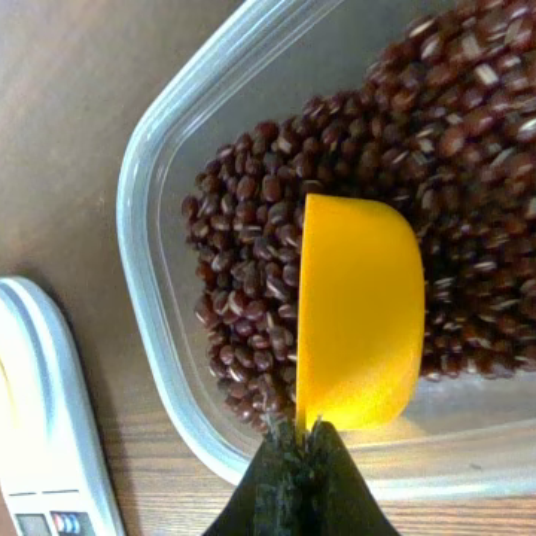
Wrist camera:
is the scale at (54, 484) left or right of the bright yellow scoop at (362, 268) in this picture?
[A] right
[B] left
[B]
Pick up or down. In the frame, which way is the bright yellow scoop at (362, 268) from the scale at (54, 484)?
[A] down
[B] up
[B]
With the scale at (54, 484) as the destination, does the bright yellow scoop at (362, 268) travel closer to the camera or farther from the camera?
[A] farther
[B] closer
[A]
